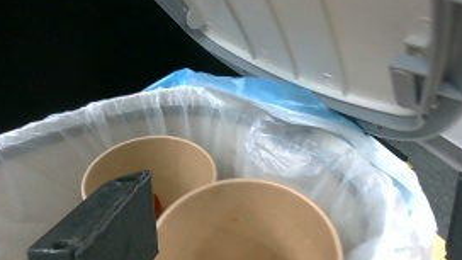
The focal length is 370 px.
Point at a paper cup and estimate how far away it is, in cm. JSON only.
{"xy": [179, 162], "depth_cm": 24.0}
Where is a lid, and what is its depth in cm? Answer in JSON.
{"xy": [371, 31], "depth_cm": 13.2}
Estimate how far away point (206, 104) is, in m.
0.244
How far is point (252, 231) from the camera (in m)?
0.180
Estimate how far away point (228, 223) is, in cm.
17.6
